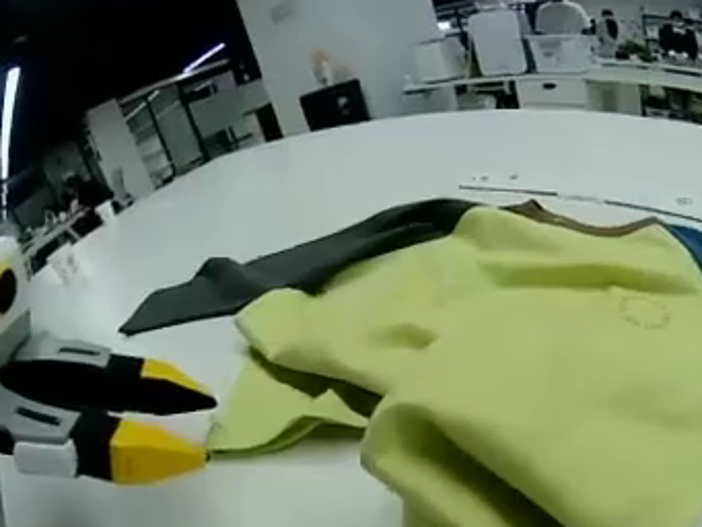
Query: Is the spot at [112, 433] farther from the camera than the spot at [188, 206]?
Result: nope
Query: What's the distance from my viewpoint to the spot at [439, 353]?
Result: ~152 millimeters
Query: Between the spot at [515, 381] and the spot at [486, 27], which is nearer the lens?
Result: the spot at [515, 381]
